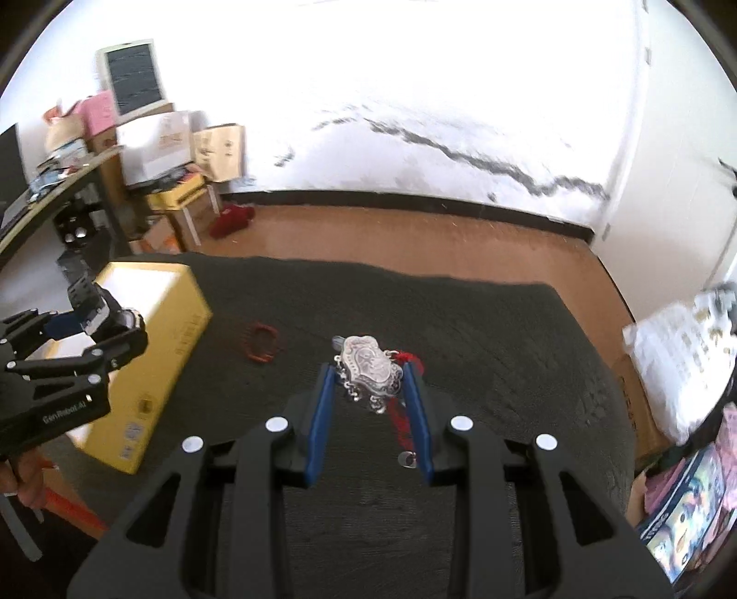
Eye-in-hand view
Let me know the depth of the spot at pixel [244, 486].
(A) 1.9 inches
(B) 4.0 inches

(A) 1.9 inches

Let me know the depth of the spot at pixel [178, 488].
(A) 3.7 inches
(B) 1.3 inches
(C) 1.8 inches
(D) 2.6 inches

(C) 1.8 inches

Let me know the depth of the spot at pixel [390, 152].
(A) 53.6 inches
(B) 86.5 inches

(A) 53.6 inches

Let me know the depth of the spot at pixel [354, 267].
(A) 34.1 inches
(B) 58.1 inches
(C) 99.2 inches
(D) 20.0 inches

(D) 20.0 inches

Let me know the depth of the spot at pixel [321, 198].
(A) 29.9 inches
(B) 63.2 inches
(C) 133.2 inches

(B) 63.2 inches

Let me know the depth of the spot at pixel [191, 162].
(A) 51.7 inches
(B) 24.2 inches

(A) 51.7 inches

